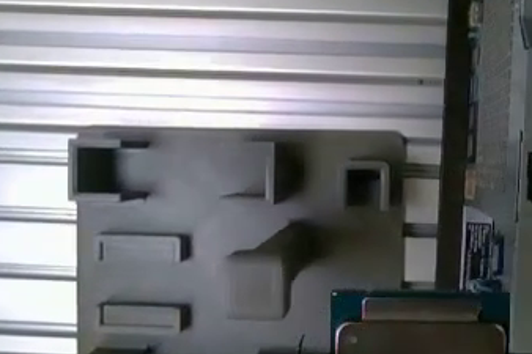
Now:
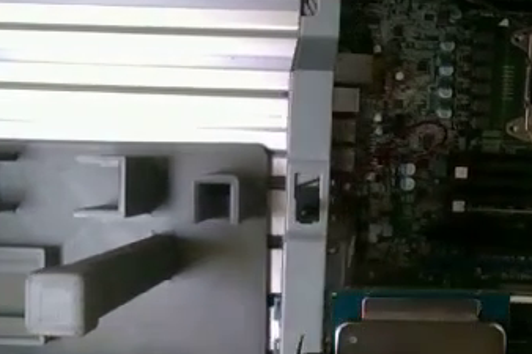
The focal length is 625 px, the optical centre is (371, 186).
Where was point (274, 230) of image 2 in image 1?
[408, 218]
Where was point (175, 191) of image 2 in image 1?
[312, 178]
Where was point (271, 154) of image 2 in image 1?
[406, 142]
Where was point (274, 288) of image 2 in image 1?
[408, 277]
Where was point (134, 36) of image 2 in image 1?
[268, 23]
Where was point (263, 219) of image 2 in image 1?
[399, 207]
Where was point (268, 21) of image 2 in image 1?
[405, 8]
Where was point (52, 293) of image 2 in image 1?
[253, 275]
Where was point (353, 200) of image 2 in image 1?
hidden
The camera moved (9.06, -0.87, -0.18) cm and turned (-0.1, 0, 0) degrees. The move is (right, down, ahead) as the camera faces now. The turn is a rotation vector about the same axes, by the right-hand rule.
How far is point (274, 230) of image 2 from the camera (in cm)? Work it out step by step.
Match in image 1: (408, 218)
Lens distortion: small
With the camera's turn undone = (408, 218) rotated by (0.1, 0, 0) degrees = (408, 217)
Parallax in x = 408 - 274 = 134 px
Pixels from centre = 408 - 371 = 37 px
Depth = (focal length * move right - pixels from centre * move ahead) / parallax = (625 * 9.06 - 37 * (-0.18)) / 134 = (5662.5 - (-6.66)) / 134 = 5669.16 / 134 = 42.3 cm
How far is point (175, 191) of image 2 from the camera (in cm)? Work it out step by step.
Match in image 1: (312, 178)
Lens distortion: small
With the camera's turn undone = (312, 178) rotated by (0.1, 0, 0) degrees = (312, 177)
Parallax in x = 312 - 175 = 137 px
Pixels from centre = 312 - 371 = -59 px
Depth = (focal length * move right - pixels from centre * move ahead) / parallax = (625 * 9.06 - (-59) * (-0.18)) / 137 = (5662.5 - 10.62) / 137 = 5651.88 / 137 = 41.3 cm
